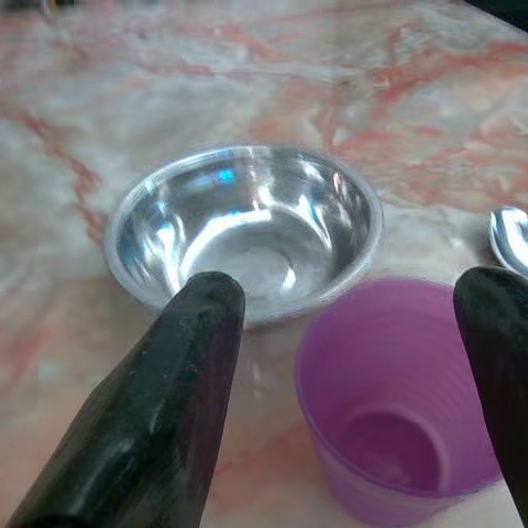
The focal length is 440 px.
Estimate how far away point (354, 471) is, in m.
0.122
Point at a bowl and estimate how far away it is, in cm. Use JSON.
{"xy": [249, 226], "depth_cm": 28.5}
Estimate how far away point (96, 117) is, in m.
0.427
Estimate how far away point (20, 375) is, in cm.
22.9
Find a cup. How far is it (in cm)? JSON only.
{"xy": [393, 429], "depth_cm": 20.0}
